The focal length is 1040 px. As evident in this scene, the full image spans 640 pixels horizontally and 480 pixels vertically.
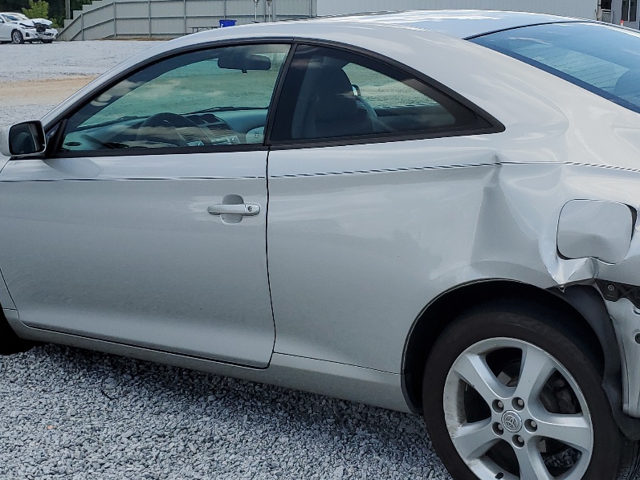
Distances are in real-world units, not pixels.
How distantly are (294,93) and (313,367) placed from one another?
94 centimetres

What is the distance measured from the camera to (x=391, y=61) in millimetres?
3389

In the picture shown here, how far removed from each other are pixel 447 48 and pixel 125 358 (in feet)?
7.90

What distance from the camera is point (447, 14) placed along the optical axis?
3889 mm

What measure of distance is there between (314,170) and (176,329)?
3.00ft

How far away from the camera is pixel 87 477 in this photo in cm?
367

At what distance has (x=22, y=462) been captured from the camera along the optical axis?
3.82 metres

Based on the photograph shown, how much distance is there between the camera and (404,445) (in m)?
3.80

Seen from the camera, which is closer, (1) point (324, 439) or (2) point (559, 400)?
(2) point (559, 400)

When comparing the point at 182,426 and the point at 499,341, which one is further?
the point at 182,426

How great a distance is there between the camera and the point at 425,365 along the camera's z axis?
10.8ft

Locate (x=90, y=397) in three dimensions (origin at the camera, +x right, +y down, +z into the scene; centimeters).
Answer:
(-95, 66, 444)

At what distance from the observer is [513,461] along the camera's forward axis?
3.19 m

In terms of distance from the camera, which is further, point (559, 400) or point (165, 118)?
point (165, 118)

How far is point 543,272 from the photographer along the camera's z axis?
2835 millimetres

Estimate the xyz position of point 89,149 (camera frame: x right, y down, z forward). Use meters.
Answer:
(-0.92, -0.36, 4.29)

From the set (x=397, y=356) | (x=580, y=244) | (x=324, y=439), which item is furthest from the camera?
(x=324, y=439)

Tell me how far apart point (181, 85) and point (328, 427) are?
4.93 feet

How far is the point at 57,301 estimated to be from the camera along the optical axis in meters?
4.40

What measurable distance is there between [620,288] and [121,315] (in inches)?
83.6

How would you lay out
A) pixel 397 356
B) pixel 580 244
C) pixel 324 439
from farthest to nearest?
pixel 324 439 → pixel 397 356 → pixel 580 244

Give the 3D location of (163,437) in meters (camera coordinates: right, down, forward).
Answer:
(-0.59, 0.75, 3.97)

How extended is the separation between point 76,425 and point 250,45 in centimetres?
162
